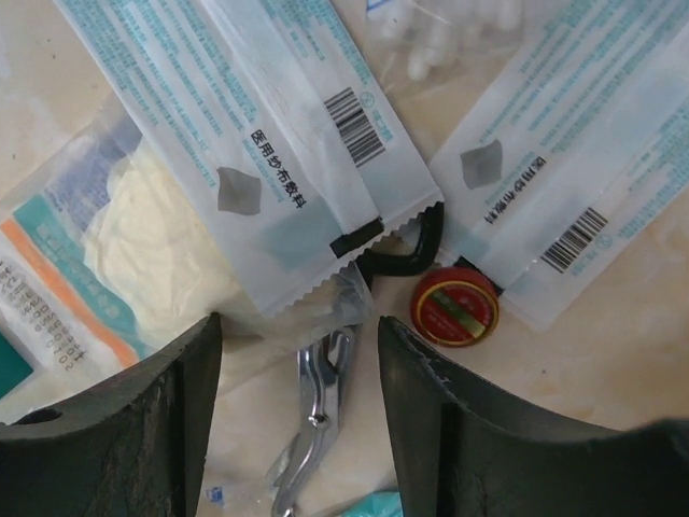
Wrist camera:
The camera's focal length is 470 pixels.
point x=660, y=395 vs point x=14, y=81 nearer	Point x=14, y=81.
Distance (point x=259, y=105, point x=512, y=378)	11.8 centimeters.
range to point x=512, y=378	15.8 centimeters.
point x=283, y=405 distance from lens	16.8 centimeters.
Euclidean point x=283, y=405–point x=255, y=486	4.2 centimeters.
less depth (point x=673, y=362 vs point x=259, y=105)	Point x=259, y=105.
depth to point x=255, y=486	18.3 centimeters.
